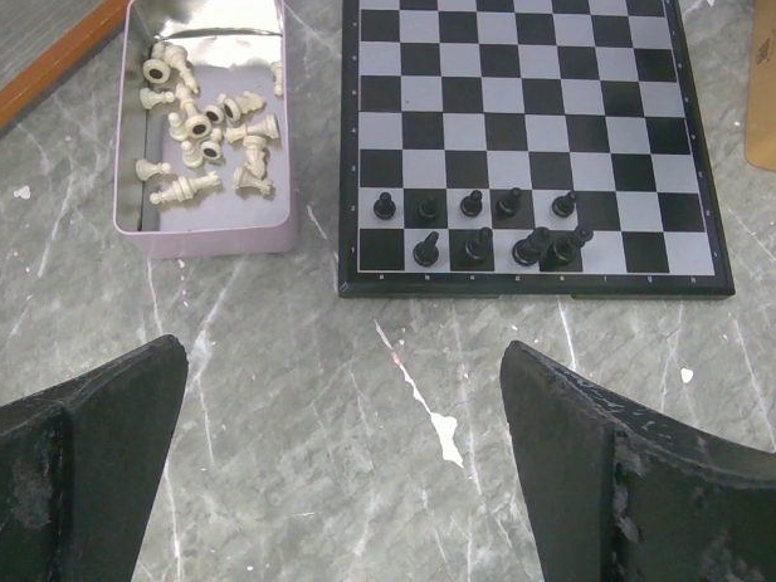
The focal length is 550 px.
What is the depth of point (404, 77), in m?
0.423
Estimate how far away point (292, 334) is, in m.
0.382
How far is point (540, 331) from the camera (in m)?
0.387
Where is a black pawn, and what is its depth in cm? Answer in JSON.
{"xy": [425, 252], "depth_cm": 37.3}
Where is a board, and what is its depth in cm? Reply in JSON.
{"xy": [518, 82], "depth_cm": 42.3}
